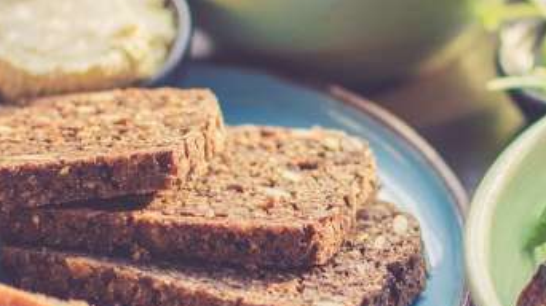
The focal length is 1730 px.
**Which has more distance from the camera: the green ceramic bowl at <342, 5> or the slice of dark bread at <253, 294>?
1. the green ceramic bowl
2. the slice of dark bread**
1.

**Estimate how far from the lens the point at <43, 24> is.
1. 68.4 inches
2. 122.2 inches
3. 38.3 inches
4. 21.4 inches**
4.

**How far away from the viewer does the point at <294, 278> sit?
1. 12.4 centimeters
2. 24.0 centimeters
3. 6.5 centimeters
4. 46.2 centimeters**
4.

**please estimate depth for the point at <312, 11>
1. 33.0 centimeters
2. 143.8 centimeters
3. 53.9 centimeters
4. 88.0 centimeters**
3.

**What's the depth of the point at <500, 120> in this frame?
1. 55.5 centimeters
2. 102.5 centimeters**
1.

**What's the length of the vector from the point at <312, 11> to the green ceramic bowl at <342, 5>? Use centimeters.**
1.0 centimeters.

